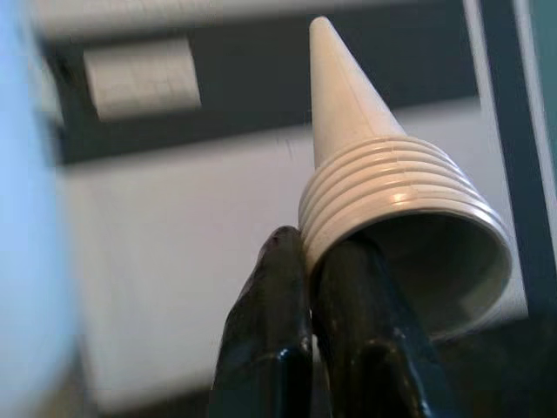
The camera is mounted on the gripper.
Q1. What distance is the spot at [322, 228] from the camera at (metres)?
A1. 0.076 m

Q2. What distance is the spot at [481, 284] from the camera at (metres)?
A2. 0.086 m

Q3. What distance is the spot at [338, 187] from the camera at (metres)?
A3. 0.079 m

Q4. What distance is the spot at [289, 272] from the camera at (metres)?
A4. 0.068 m

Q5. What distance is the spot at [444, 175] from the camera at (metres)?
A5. 0.078 m

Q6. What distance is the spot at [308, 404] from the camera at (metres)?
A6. 0.061 m

